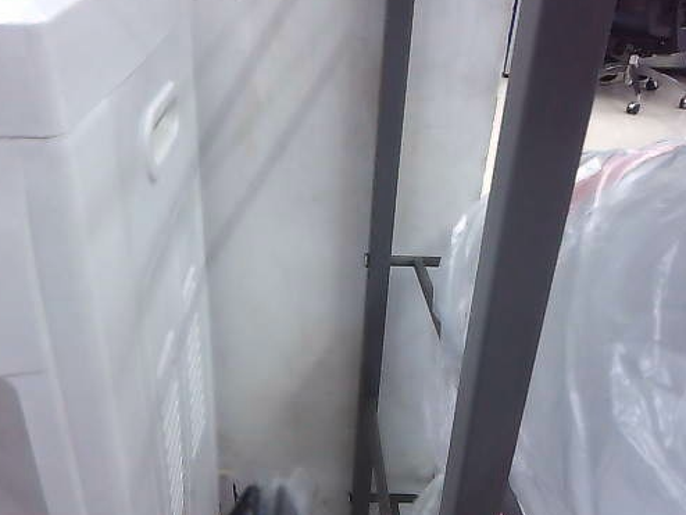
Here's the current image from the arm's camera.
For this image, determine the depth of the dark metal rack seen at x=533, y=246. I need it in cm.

roughly 19.8 centimetres

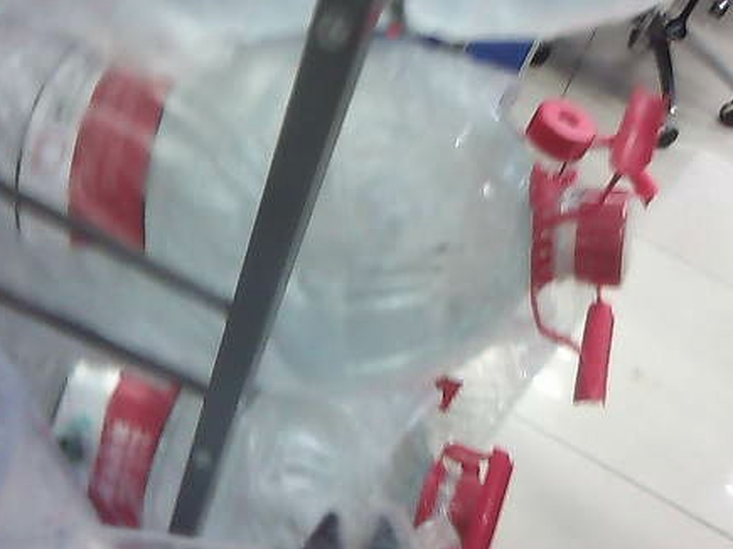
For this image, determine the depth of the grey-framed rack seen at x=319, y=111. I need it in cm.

roughly 30.0 centimetres

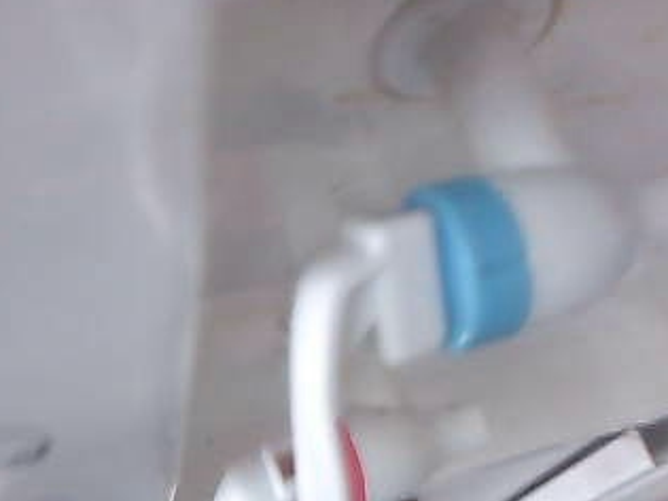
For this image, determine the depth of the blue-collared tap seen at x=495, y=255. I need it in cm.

roughly 13.1 centimetres

